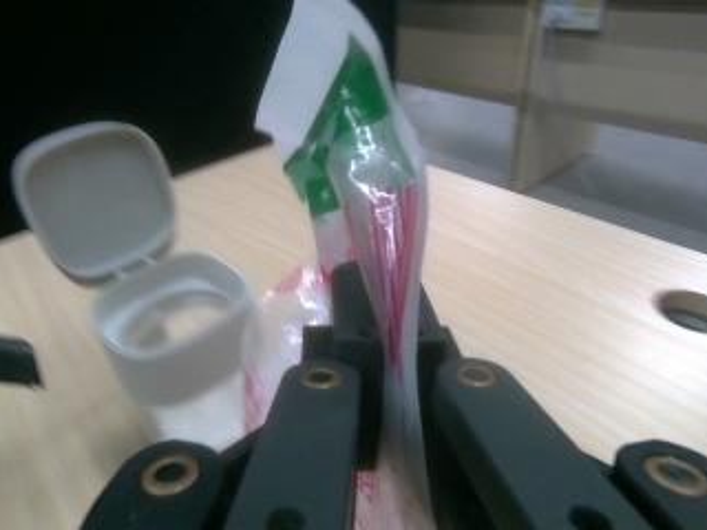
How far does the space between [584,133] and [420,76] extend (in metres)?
0.69

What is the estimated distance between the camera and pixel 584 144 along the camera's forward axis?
200.8 centimetres

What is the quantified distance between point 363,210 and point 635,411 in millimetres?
280

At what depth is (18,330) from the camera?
15.08 inches

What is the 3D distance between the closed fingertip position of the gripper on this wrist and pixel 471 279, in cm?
31.3

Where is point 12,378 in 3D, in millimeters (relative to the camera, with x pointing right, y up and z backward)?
(-157, -52, -210)

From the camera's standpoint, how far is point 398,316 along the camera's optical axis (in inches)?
3.11

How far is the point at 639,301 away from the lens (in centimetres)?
37.8

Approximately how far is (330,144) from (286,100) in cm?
2.1

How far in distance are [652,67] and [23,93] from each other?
5.071 ft

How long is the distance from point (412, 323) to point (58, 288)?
454 mm

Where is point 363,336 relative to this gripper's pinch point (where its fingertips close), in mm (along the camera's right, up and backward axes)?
(0, -5, 32)

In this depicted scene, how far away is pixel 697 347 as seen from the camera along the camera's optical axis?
336 millimetres

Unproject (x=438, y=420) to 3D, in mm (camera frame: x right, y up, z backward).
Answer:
(12, -22, -69)

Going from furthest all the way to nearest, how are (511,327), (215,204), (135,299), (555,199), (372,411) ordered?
(555,199)
(215,204)
(511,327)
(135,299)
(372,411)

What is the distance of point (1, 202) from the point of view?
2.408ft

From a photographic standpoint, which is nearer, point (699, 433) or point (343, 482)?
point (343, 482)

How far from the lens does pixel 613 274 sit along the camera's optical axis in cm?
40.6

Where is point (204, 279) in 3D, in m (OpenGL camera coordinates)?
(-0.086, -0.008, -0.273)

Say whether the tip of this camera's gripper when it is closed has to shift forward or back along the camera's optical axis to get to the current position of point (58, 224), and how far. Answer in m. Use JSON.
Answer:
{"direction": "forward", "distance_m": 0.122}

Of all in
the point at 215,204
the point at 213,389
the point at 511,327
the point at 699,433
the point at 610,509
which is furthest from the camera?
the point at 215,204

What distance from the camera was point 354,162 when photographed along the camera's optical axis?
0.09 m

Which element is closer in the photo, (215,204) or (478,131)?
(215,204)

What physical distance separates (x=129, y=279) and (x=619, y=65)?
1.61 metres

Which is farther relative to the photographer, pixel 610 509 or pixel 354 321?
pixel 354 321

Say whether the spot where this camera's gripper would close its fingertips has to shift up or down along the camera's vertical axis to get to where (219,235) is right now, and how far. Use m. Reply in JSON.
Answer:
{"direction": "up", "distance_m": 0.037}

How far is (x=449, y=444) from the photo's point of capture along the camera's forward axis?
6.7 cm
